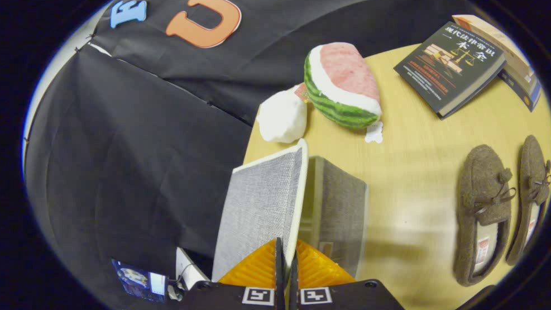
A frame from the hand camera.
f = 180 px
Using depth, how far is point (293,226) from point (433,182) (mm)?

Estimated: 260 millimetres.

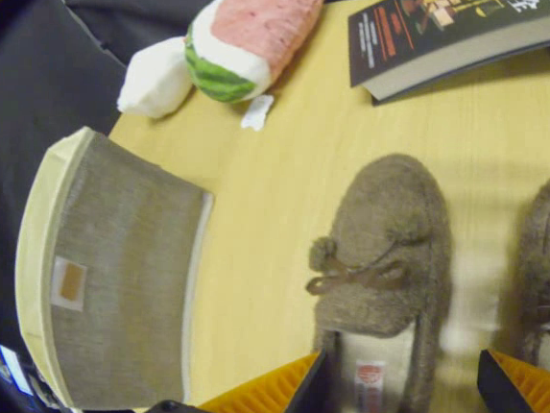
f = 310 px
Using depth, how far is point (254,74) from point (358,2) (mm)?

Estimated: 296 millimetres.

